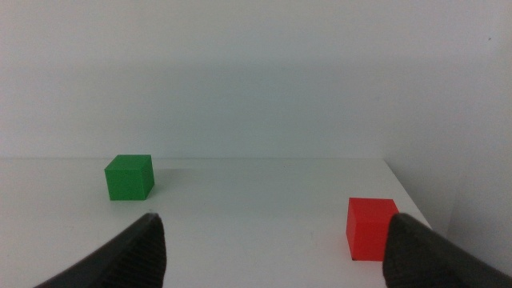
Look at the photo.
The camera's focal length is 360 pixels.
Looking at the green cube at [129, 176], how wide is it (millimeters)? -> 68 mm.
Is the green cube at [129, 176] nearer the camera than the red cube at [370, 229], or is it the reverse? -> The red cube.
